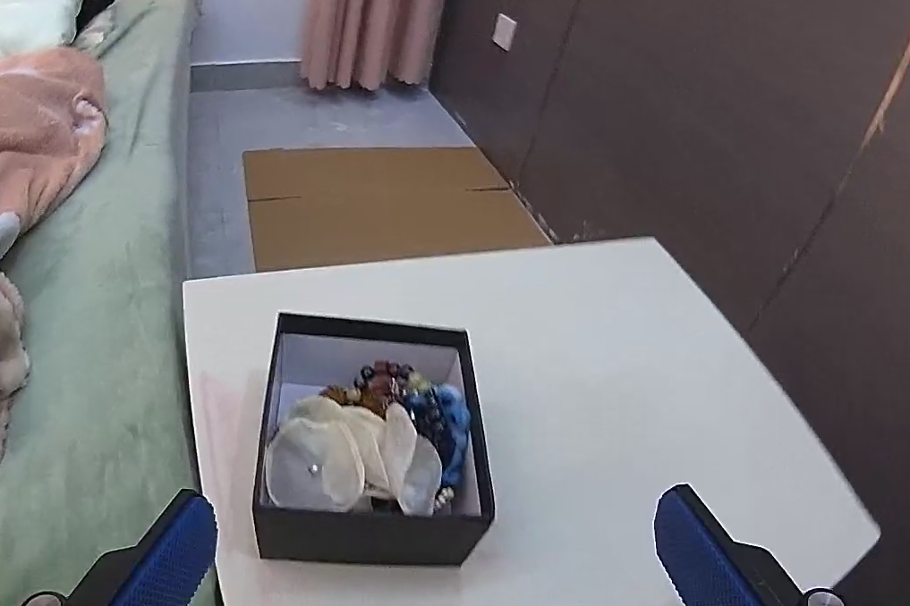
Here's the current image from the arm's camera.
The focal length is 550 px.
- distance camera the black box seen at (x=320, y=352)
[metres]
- 0.304 metres
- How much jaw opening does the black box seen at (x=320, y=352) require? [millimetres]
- 109 millimetres
